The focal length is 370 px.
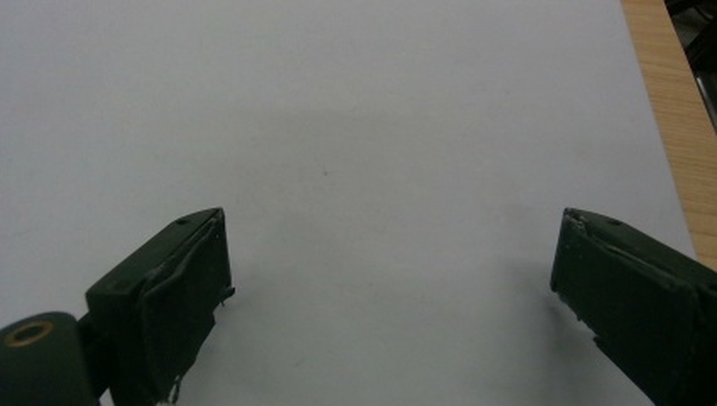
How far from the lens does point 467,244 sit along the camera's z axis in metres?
0.12

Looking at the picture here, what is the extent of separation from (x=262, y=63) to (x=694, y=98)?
0.20 metres

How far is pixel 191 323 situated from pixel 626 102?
17.0cm

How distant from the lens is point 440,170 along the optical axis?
129 millimetres

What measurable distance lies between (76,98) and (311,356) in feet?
0.45

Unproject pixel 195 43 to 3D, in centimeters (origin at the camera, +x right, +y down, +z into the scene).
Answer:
(-7.1, -7.0, 15.9)

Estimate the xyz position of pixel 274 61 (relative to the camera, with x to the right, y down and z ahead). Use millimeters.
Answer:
(-35, -59, 154)

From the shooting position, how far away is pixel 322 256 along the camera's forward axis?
113 mm

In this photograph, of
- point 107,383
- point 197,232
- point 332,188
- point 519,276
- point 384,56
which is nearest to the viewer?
point 107,383

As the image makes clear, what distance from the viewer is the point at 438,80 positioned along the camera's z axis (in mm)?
150

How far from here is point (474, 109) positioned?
0.14 metres

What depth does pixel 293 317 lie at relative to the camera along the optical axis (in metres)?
0.10

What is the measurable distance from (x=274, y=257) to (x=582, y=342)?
8.6cm

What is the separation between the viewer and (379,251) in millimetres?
114

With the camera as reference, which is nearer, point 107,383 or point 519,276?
point 107,383

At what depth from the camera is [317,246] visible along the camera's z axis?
0.12 metres

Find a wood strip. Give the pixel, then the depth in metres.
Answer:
[677,102], 0.166 metres

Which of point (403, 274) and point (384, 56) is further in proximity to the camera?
point (384, 56)
